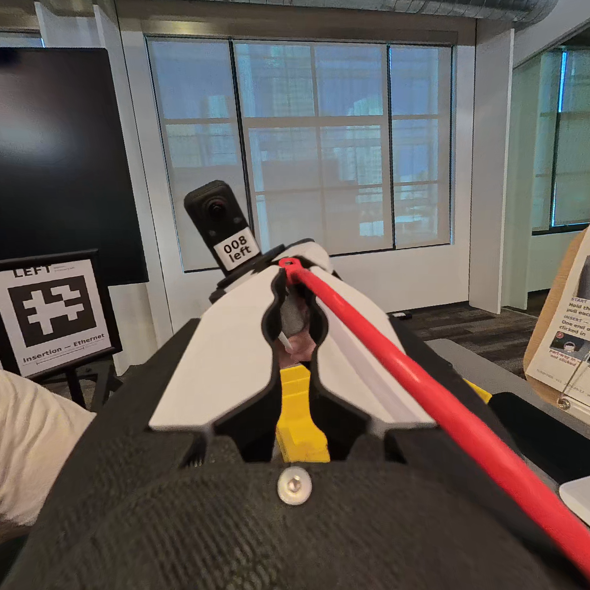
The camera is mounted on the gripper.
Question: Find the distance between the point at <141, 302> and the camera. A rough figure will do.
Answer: 2.54 metres.

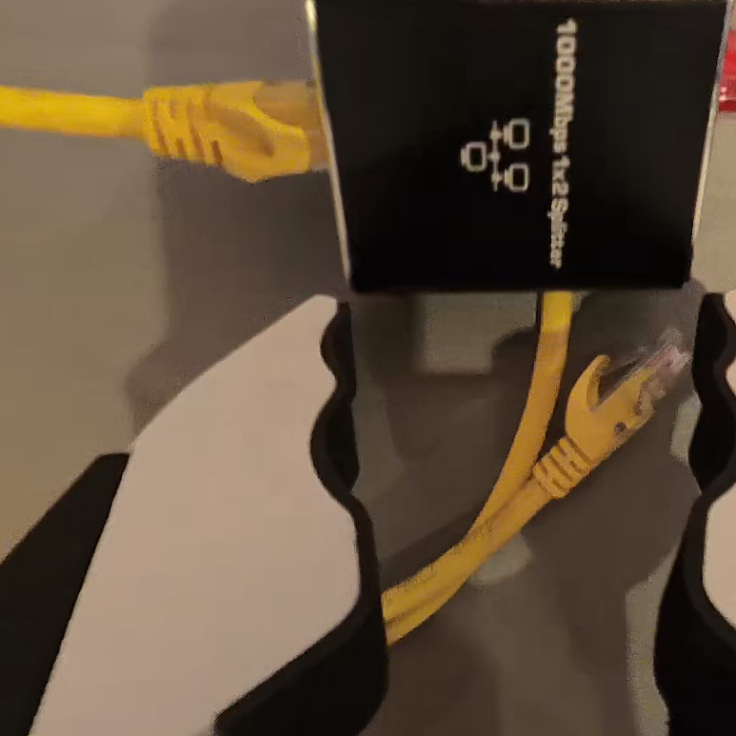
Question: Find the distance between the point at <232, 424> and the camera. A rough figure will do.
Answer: 0.10 metres.

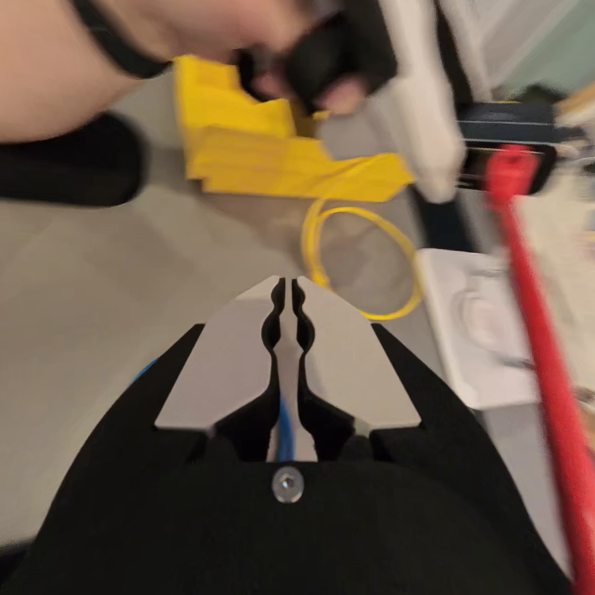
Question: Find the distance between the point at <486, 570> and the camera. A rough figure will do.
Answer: 0.04 metres.

